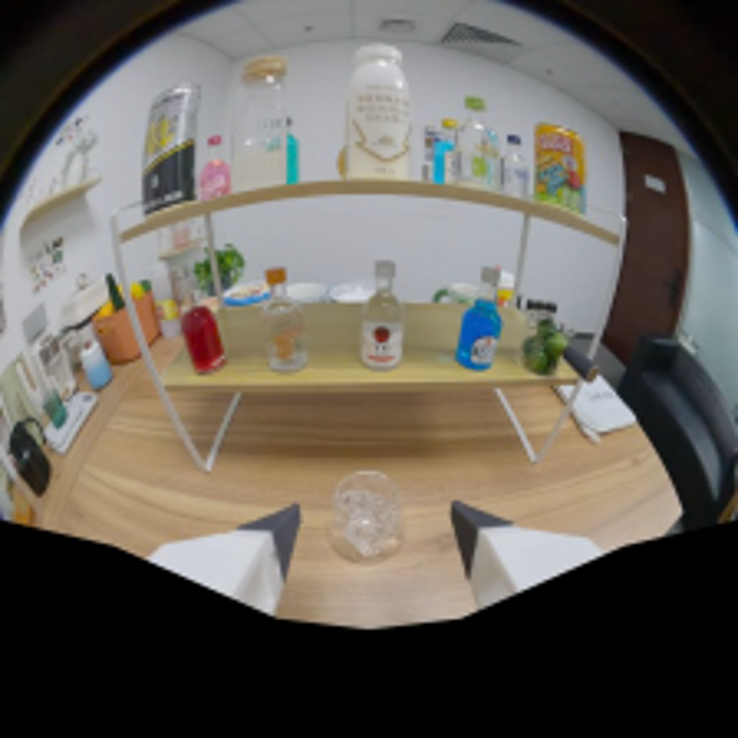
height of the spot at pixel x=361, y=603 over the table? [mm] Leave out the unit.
0
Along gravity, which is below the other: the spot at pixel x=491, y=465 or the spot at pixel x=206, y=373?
spot at pixel x=491, y=465
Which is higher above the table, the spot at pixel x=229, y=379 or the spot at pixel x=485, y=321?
spot at pixel x=485, y=321
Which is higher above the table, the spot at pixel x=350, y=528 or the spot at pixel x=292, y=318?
spot at pixel x=292, y=318
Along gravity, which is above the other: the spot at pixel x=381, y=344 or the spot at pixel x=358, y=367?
spot at pixel x=381, y=344
